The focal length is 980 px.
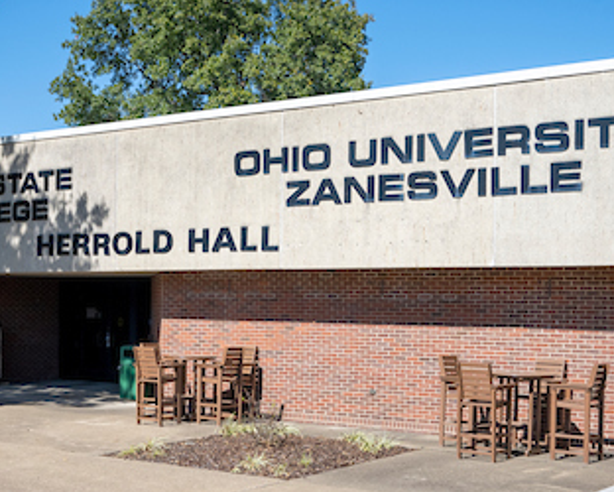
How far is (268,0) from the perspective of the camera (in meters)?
41.5

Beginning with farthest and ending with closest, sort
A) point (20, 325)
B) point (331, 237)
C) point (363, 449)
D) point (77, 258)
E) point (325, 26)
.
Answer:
point (325, 26) > point (20, 325) > point (77, 258) > point (331, 237) > point (363, 449)

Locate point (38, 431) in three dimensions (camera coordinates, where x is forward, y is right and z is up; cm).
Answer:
(1454, -410, -284)

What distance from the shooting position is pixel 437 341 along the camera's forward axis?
1550 cm

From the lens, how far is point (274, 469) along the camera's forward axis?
37.8ft

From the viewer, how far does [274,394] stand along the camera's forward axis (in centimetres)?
1699

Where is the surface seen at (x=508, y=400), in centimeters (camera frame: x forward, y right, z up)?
(1318, 266, -205)

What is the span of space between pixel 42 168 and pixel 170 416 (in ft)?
18.9

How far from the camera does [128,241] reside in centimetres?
1772

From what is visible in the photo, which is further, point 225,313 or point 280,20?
point 280,20

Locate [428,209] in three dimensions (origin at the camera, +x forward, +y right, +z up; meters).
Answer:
(14.80, 1.79, 0.54)

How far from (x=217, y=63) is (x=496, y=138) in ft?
80.1

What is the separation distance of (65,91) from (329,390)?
2769cm

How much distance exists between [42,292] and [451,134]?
12.4 m

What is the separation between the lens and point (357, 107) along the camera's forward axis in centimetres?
1550

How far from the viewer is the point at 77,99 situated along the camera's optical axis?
1577 inches

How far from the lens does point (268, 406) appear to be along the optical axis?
55.7 ft

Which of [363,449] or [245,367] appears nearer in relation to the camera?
[363,449]

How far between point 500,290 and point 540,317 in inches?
28.1

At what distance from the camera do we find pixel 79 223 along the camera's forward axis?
1836cm

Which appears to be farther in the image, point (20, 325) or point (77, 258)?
point (20, 325)

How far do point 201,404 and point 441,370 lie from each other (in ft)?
14.0

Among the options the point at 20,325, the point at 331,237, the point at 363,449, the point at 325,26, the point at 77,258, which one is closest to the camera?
the point at 363,449
